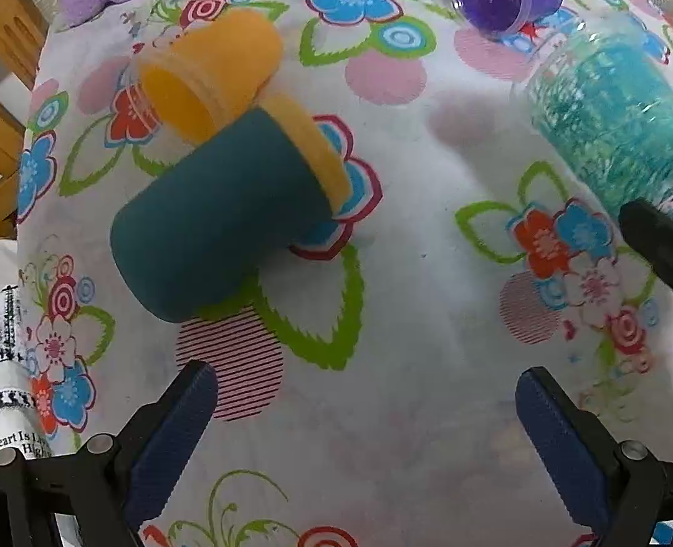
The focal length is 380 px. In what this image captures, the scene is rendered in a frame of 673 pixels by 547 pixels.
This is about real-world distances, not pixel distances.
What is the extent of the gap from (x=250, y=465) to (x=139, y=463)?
0.115 metres

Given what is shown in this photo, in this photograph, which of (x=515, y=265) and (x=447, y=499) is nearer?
(x=447, y=499)

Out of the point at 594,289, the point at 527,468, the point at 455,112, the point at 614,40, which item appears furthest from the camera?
the point at 455,112

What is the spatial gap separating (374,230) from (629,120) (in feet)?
0.442

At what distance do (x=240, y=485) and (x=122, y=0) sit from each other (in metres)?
0.476

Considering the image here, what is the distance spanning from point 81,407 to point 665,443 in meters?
0.349

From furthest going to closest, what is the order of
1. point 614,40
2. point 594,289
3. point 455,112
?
1. point 455,112
2. point 594,289
3. point 614,40

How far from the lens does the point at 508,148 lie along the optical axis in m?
0.207

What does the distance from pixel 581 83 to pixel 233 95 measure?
167 millimetres

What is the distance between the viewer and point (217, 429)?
17.6 centimetres

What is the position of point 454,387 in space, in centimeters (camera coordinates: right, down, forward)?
(5.6, 5.5, 17.3)

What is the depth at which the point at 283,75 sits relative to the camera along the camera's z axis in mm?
237

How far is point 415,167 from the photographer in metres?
0.208

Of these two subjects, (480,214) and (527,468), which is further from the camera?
(480,214)

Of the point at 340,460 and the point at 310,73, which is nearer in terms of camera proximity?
the point at 340,460

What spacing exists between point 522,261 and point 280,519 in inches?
7.21

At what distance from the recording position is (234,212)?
0.153m

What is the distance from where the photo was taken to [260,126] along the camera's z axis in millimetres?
155

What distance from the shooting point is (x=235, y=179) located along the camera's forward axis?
0.151 meters

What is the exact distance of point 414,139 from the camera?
0.213 m

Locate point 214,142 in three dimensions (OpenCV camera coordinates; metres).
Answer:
(-0.056, -0.058, 0.160)

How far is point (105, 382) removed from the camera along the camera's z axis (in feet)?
0.612

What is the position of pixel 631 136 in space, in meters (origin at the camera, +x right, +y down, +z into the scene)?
(0.102, -0.047, 0.097)
